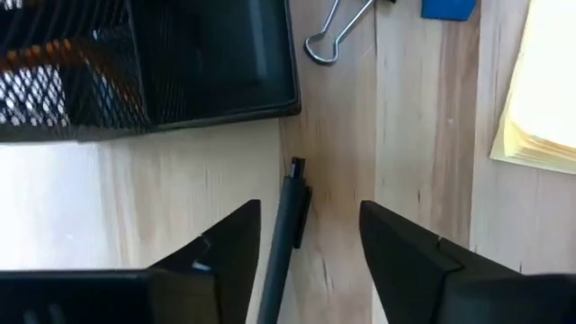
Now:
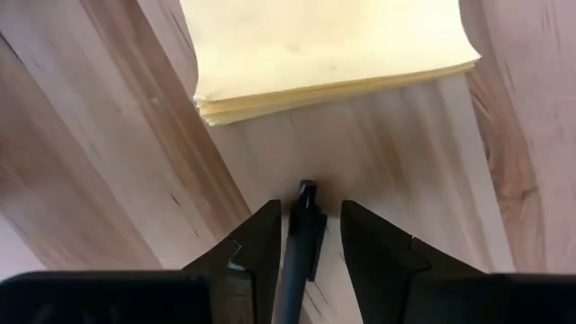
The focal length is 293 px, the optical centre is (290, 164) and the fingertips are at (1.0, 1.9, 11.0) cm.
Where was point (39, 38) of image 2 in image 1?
[398, 45]
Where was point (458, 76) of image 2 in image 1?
out of view
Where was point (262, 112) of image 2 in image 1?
[533, 161]
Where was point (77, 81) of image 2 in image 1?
[405, 84]
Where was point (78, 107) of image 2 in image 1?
[393, 101]
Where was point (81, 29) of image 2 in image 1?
[430, 53]
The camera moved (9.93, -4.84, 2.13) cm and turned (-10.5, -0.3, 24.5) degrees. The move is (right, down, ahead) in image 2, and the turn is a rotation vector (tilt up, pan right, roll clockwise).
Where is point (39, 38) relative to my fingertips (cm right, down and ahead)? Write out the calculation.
In image 1: (398, 45)
Lens distortion: small
With the camera's turn undone = (398, 45) rotated by (10.5, 0.3, -24.5) degrees = (334, -62)
Parallax in x = 334 - 39 = 295 px
Pixels from centre = 334 - 290 = 44 px
Depth = (focal length * move right - pixels from centre * move ahead) / parallax = (293 * 9.93 - 44 * 2.13) / 295 = (2909.49 - 93.72) / 295 = 2815.77 / 295 = 9.5 cm
Right of the camera = (x - centre x) * depth / focal length = (39 - 290) * 9.5 / 293 = -8.1 cm
Down from the camera = (y - centre y) * depth / focal length = (38 - 164) * 9.5 / 293 = -4.1 cm
Offset = (right, down, depth) - fingertips = (-8.1, -4.1, 9.5) - (1.0, 1.9, 11.0) = (-9.1, -6.0, -1.5) cm
Would closing now pinch that exact spot? no
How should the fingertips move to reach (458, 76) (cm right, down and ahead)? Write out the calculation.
In image 1: out of view, so can't triangulate
Depth by eye ~ 9.9 cm
Right of the camera = (x - centre x) * depth / focal length = (458 - 290) * 9.9 / 293 = 5.7 cm
Down from the camera = (y - centre y) * depth / focal length = (76 - 164) * 9.9 / 293 = -3.0 cm
Offset = (right, down, depth) - fingertips = (5.7, -3.0, 9.9) - (1.0, 1.9, 11.0) = (4.7, -4.9, -1.1) cm
Would closing now pinch that exact spot? no
